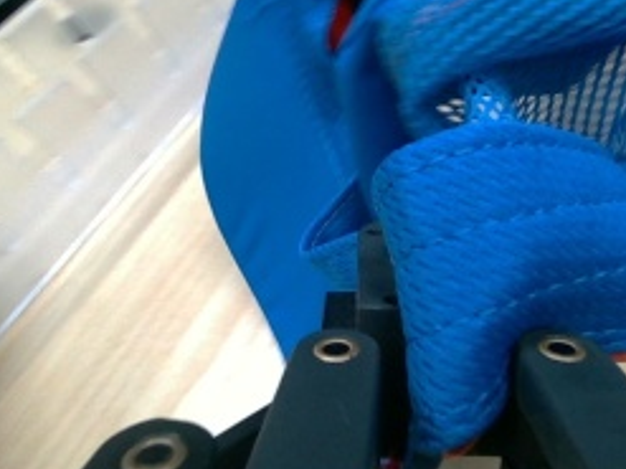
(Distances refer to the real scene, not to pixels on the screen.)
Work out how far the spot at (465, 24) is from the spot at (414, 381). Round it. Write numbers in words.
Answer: Seven centimetres.
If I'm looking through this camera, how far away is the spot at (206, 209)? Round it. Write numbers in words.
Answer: Twenty-seven centimetres.
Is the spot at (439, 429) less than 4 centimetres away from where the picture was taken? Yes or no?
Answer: No.
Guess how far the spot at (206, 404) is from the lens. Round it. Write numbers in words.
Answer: Twenty-one centimetres.
